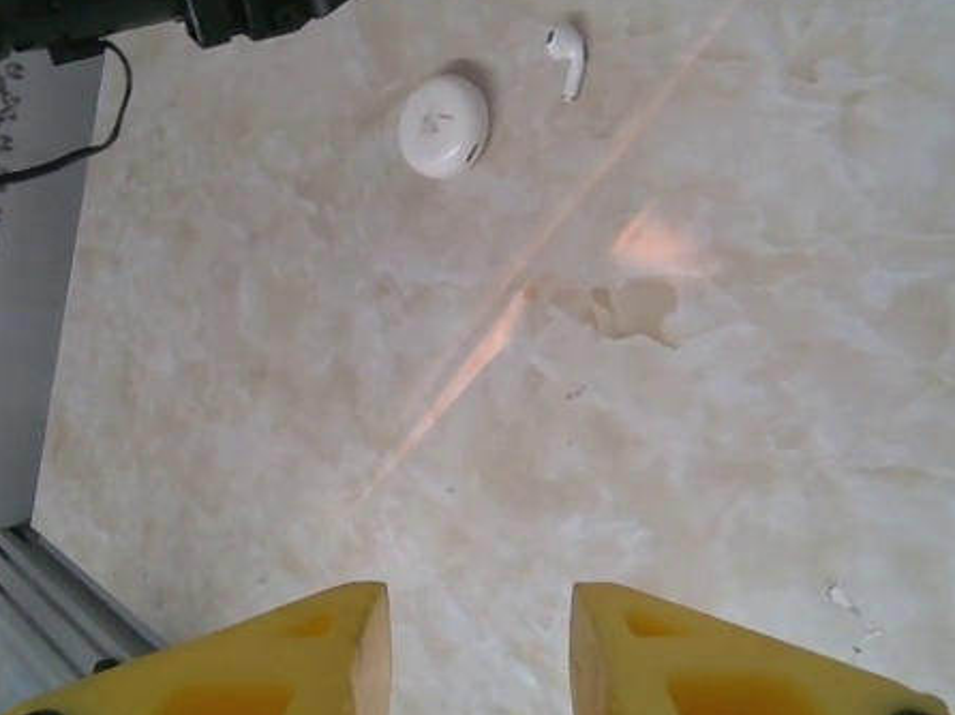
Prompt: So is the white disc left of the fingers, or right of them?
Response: left

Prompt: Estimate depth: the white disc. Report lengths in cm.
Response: 39.3 cm

